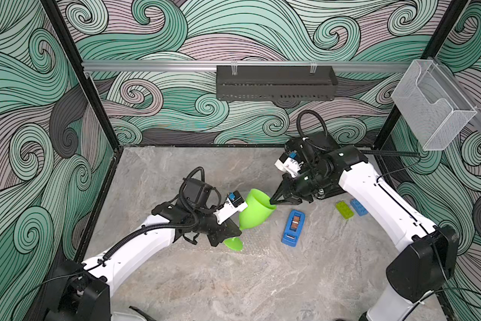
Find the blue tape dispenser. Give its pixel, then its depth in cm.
(294, 226), 93.6 cm
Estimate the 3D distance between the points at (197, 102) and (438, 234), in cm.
90.3
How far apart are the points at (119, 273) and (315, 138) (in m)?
0.499
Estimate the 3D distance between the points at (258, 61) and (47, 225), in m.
0.863
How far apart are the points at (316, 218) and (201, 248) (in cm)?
42.5
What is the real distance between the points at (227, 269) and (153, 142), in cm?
68.9
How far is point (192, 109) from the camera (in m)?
1.148
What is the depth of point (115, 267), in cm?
45.6
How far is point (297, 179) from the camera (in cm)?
70.6
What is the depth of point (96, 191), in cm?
112.0
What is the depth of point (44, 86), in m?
0.815
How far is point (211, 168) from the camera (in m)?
1.159
